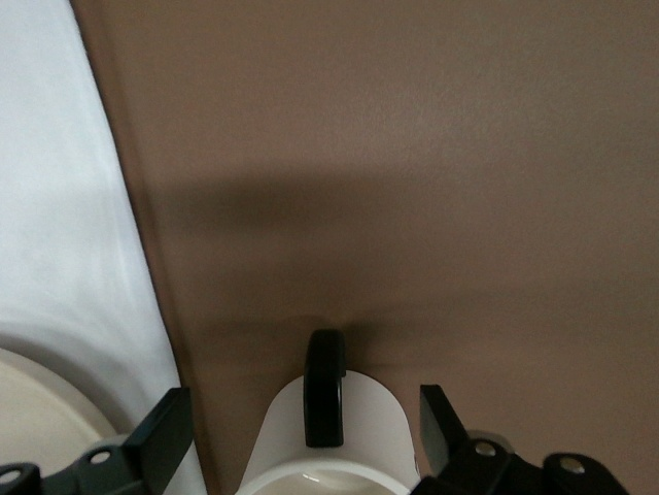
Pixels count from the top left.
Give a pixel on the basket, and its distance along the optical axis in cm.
Not in the image
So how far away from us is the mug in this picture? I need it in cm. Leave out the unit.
18.5
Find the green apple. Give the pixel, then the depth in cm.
Can't see any green apple
